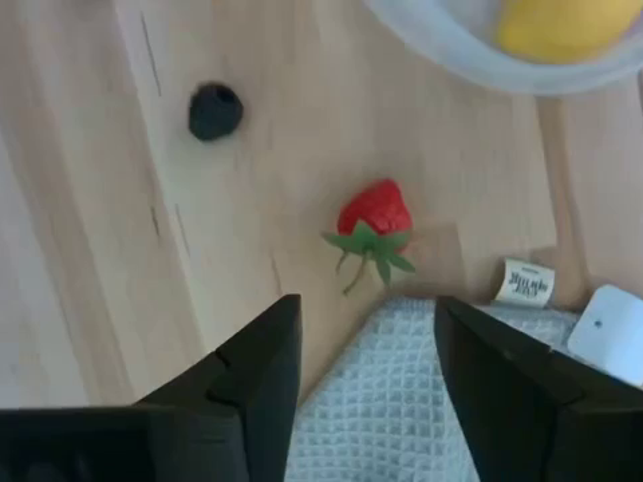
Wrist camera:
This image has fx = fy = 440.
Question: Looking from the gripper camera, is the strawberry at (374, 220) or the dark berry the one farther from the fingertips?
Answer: The dark berry.

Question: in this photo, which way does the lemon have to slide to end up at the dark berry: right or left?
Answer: Left.

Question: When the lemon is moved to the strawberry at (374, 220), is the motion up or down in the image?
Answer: Down.

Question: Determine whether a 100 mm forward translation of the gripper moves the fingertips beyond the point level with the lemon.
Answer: Yes.

